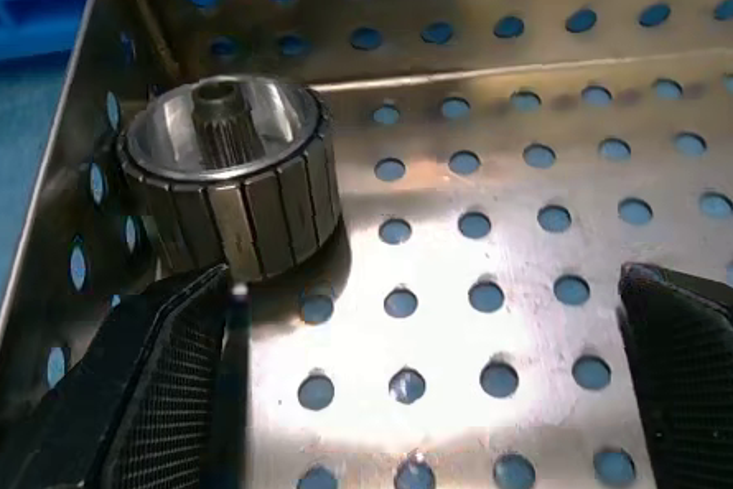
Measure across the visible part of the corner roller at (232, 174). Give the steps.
Physical size ~ 3.3 cm
Opposite edges: (209, 78), (259, 281)
Size in pixels = sqrt((259 - 209)**2 + (281 - 78)**2) = 209 px
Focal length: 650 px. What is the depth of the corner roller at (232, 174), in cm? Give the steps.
Depth = focal length * physical size / size in pixels = 650 * 3.3 / 209 = 10.3 cm
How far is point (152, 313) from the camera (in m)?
0.080
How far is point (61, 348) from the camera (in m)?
0.082
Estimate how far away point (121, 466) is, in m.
0.060
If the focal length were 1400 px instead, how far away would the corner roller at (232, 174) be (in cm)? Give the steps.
Depth = focal length * physical size / size in pixels = 1400 * 3.3 / 209 = 22.1 cm
